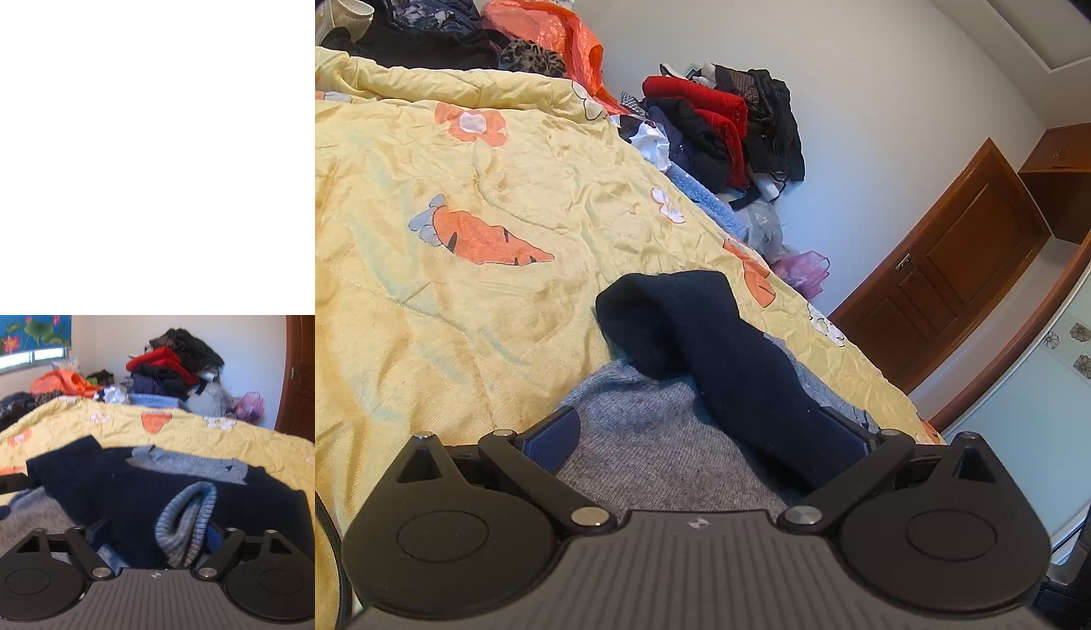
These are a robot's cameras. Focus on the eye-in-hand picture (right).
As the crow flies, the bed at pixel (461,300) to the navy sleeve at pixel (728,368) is 0.15 m.
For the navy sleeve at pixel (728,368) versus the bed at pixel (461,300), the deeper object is the navy sleeve.
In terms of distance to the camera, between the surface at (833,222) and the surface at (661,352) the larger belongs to the surface at (833,222).
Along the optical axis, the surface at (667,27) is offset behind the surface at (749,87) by 0.34 m.
